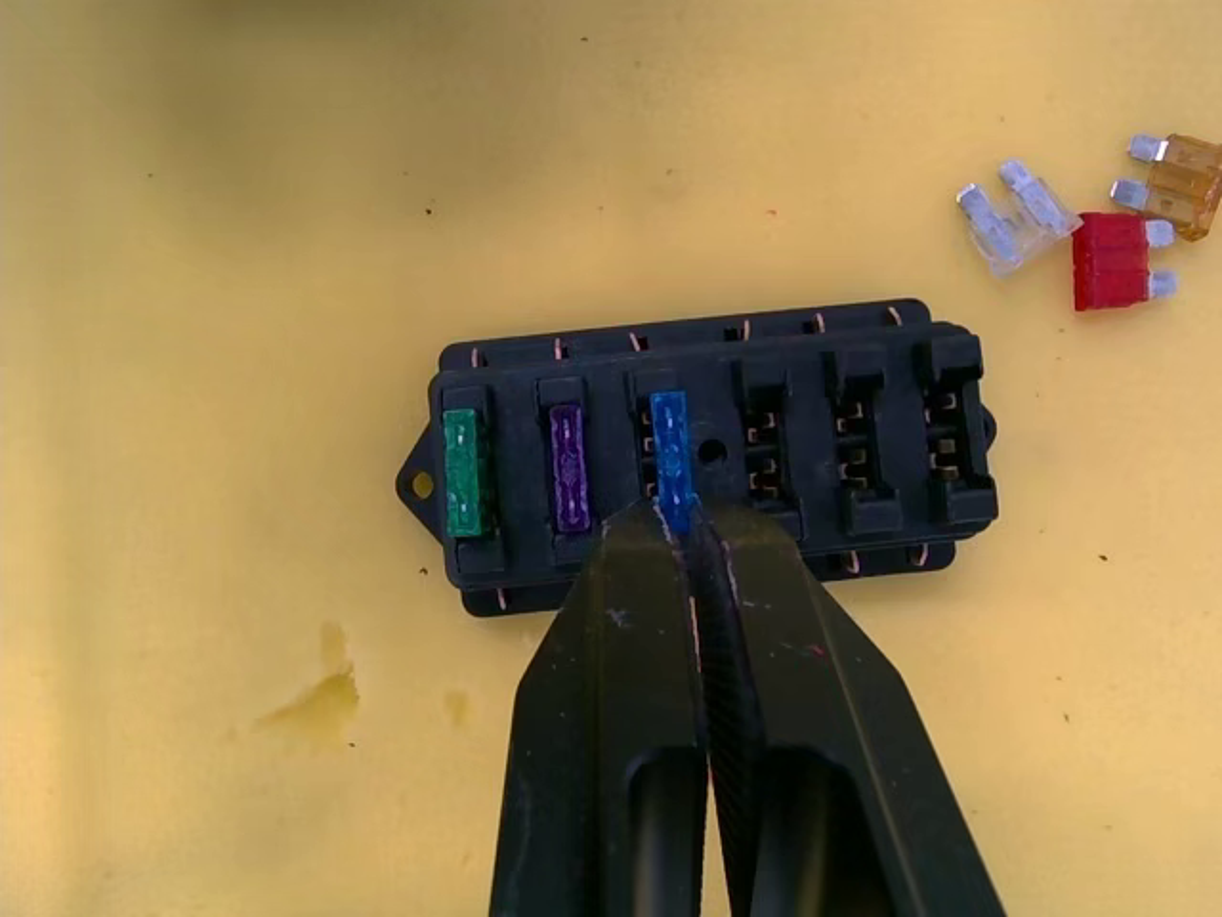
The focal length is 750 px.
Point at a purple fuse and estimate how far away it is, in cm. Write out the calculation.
Location: (569, 482)
Edge pixels: (562, 406), (573, 532)
Apparent size = √((573 - 562)² + (532 - 406)²) = 126 px
Actual size ≈ 2.2 cm
Distance from the camera = focal length · actual size / apparent size = 750 · 2.2 / 126 = 13.1 cm
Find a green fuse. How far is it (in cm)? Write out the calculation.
Location: (468, 520)
Edge pixels: (464, 409), (468, 535)
Apparent size = √((468 - 464)² + (535 - 409)²) = 126 px
Actual size ≈ 2.2 cm
Distance from the camera = focal length · actual size / apparent size = 750 · 2.2 / 126 = 13.1 cm
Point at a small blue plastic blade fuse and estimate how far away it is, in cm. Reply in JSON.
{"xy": [669, 405], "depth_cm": 13.1}
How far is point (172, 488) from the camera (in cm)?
15.3
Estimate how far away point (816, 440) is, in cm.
13.9
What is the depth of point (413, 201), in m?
0.156
